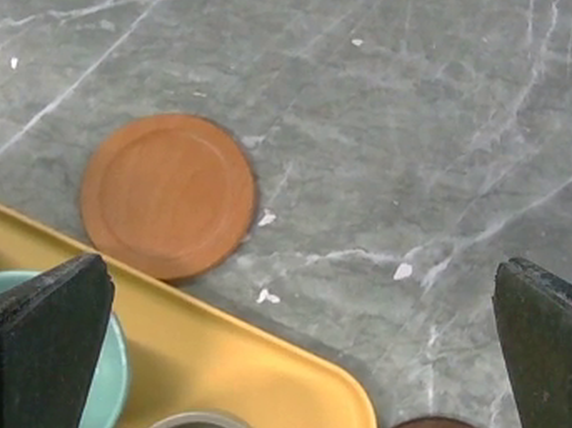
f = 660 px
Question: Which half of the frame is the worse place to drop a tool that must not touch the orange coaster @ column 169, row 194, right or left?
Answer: Left

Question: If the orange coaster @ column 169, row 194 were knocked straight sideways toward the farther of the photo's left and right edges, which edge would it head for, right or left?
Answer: Right

